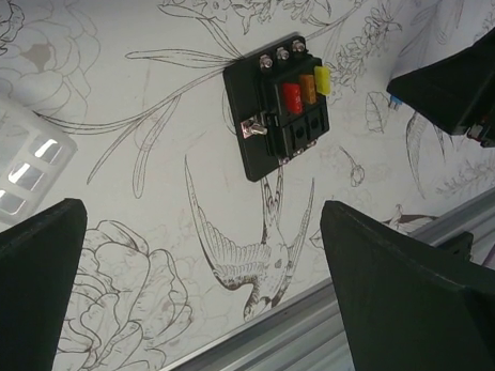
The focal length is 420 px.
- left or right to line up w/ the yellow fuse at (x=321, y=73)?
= right
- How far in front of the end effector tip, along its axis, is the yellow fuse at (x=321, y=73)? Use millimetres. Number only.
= 137
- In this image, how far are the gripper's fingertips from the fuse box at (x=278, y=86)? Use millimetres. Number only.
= 143
